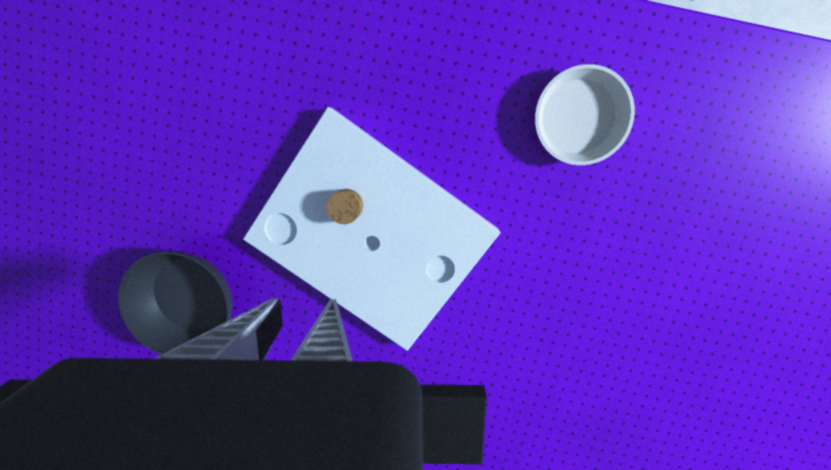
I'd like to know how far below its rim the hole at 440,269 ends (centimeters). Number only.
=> 0.5
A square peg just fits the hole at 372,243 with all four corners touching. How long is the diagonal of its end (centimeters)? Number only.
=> 1.1
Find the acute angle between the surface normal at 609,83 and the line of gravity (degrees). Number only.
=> 66
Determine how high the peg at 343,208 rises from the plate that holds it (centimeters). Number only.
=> 1.3
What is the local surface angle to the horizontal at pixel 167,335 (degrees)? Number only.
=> 64
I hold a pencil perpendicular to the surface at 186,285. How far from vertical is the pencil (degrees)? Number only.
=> 0
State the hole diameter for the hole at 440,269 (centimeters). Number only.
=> 1.9
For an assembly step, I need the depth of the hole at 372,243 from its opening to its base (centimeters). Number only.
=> 0.9
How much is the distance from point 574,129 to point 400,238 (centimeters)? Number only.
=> 13.1
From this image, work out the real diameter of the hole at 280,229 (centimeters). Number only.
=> 2.2
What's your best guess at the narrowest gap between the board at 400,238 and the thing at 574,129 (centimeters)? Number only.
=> 5.7
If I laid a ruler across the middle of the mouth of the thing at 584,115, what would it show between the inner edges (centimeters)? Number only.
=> 5.5
